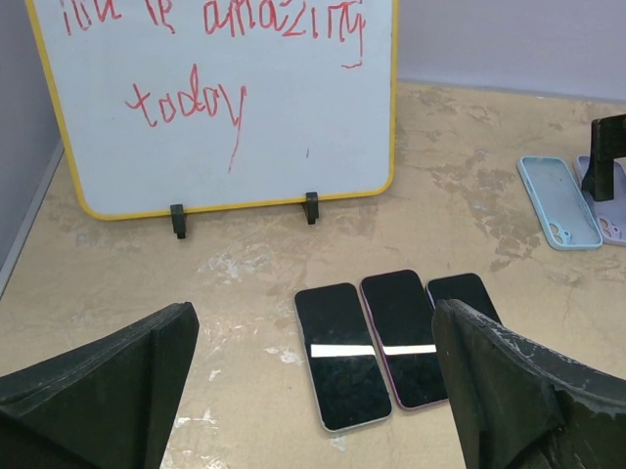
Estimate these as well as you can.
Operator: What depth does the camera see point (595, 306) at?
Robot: 47.6 centimetres
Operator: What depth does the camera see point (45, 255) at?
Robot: 46.1 centimetres
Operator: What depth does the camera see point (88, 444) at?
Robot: 8.6 centimetres
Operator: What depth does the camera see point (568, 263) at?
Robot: 50.6 centimetres
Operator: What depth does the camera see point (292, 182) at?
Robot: 48.4 centimetres
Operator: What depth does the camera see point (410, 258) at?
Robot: 49.3 centimetres
